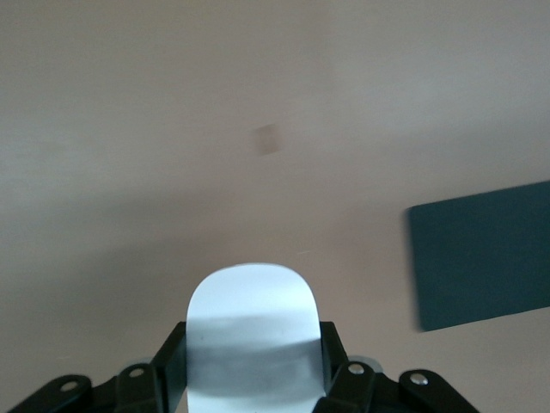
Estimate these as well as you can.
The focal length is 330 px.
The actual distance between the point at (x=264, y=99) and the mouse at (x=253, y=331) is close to 0.265 meters.
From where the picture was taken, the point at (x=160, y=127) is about 0.349 meters away.
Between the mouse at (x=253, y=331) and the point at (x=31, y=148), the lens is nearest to the mouse at (x=253, y=331).
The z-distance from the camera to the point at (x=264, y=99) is 0.350 meters.
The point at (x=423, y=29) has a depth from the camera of 0.347 meters.
